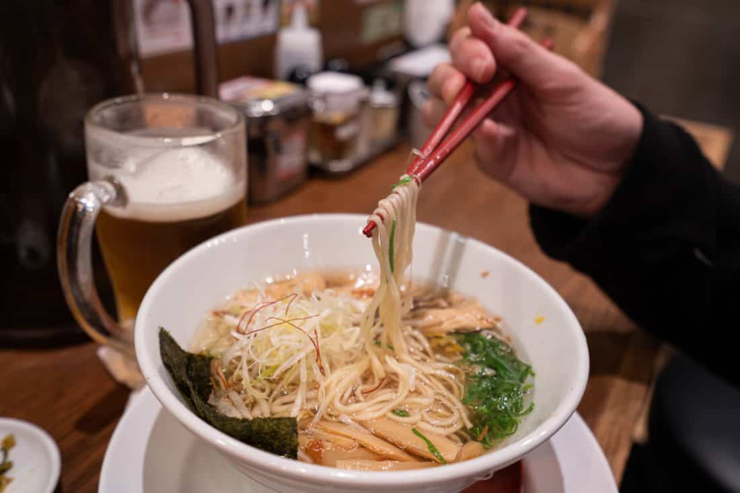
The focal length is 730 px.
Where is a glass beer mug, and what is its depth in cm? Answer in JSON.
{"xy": [148, 198], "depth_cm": 39.0}
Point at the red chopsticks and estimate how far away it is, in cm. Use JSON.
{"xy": [465, 127], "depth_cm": 39.4}
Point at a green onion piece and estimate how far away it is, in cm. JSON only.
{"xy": [391, 245], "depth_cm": 37.0}
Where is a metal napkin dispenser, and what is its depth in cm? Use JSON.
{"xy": [272, 134], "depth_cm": 63.3}
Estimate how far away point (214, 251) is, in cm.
37.6
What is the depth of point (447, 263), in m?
0.42
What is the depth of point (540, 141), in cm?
55.4
